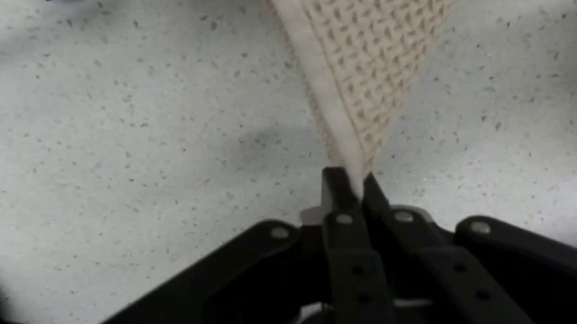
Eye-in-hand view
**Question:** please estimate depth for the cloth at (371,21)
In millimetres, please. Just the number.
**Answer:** 151

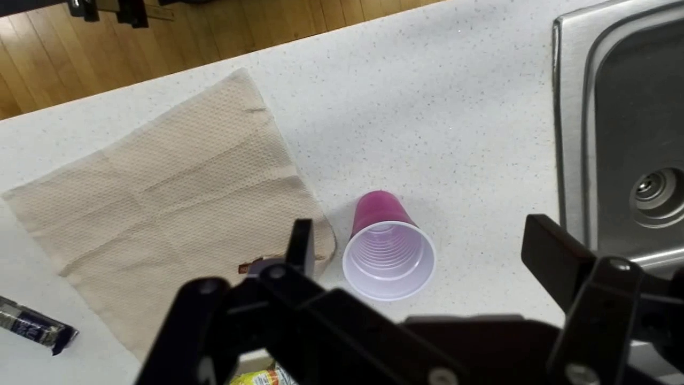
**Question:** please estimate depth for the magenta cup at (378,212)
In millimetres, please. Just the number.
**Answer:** 402

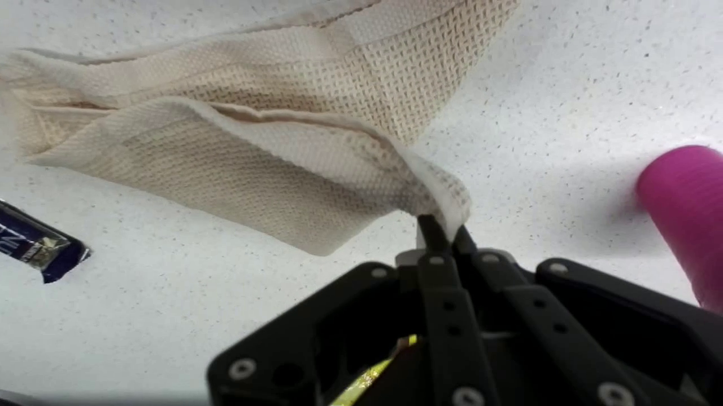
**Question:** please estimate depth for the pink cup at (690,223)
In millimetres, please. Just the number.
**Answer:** 256

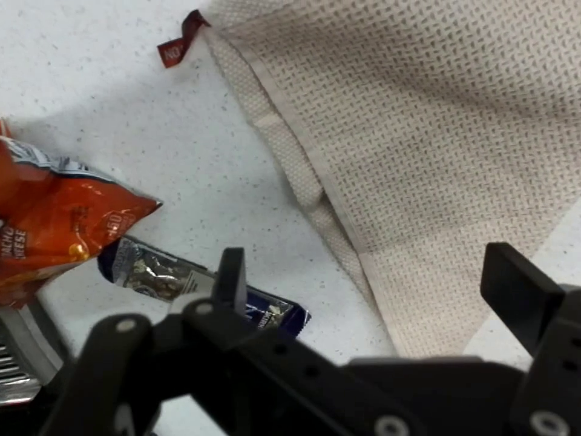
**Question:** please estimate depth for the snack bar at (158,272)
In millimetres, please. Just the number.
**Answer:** 317

